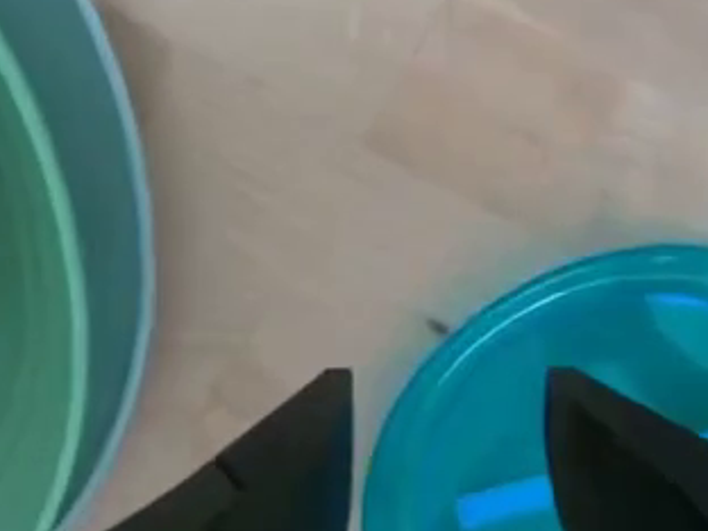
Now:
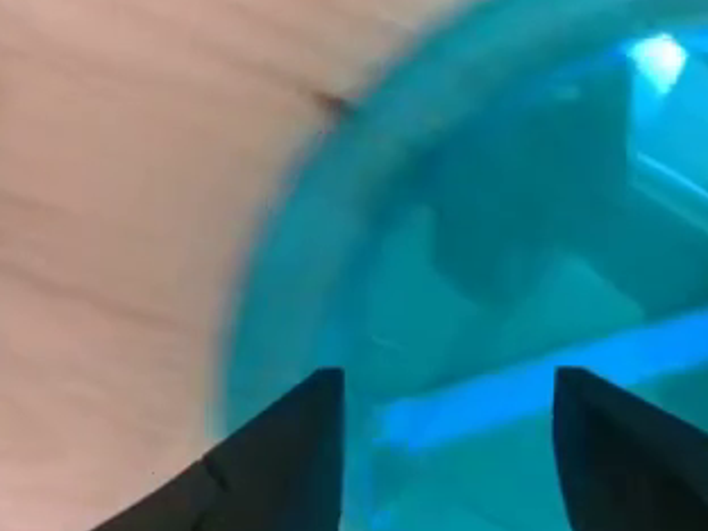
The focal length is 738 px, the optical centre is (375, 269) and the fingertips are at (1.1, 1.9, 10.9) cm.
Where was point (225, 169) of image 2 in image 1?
[379, 359]
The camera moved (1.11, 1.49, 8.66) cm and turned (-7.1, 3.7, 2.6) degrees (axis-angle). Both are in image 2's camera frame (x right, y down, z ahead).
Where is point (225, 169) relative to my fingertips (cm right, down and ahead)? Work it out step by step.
In image 1: (379, 359)
Lens distortion: small
Corrected for the turn = (379, 359) rotated by (7.1, -3.7, -2.6) degrees = (333, 268)
Parallax in x = 333 - 225 = 108 px
Pixels from centre = 333 - 375 = -42 px
Depth = (focal length × move right - pixels from centre × move ahead) / parallax = (738 × 1.11 - (-42) × 8.66) / 108 = (819.18 - (-363.72)) / 108 = 1182.9 / 108 = 11.0 cm
Right of the camera = (x - centre x) × depth / focal length = (225 - 375) × 11.0 / 738 = -2.2 cm
Down from the camera = (y - centre y) × depth / focal length = (169 - 269) × 11.0 / 738 = -1.5 cm
Offset = (right, down, depth) - fingertips = (-2.2, -1.5, 11.0) - (1.1, 1.9, 10.9) = (-3.3, -3.4, 0.1) cm
Between the fingers? no
